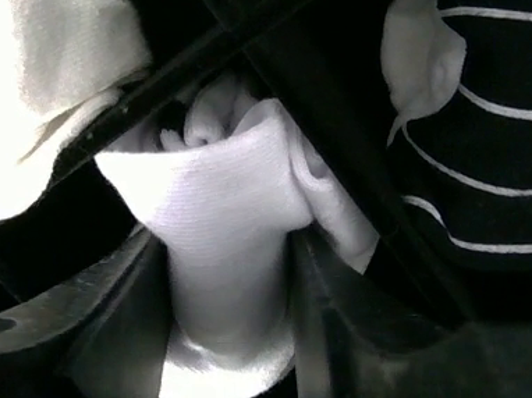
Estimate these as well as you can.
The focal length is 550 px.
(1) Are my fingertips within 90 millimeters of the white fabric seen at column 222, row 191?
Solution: Yes
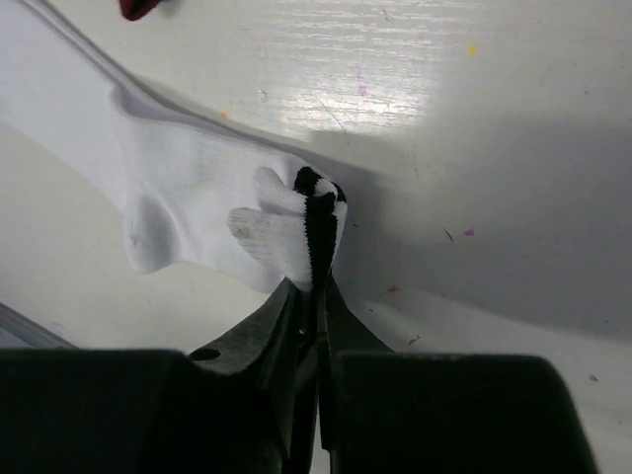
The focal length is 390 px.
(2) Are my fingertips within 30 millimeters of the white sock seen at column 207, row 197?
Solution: No
